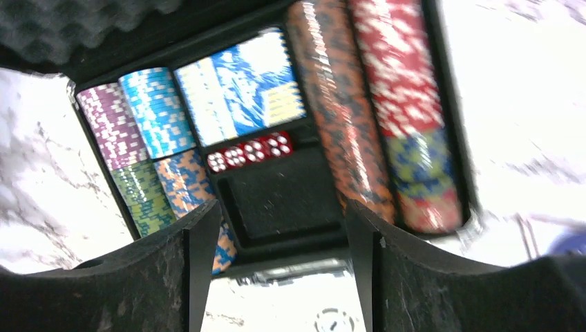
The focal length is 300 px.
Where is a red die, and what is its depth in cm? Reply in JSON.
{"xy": [277, 141], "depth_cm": 24.1}
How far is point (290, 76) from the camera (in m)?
0.22
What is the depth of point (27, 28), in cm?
19.8
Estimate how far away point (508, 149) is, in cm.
23.1
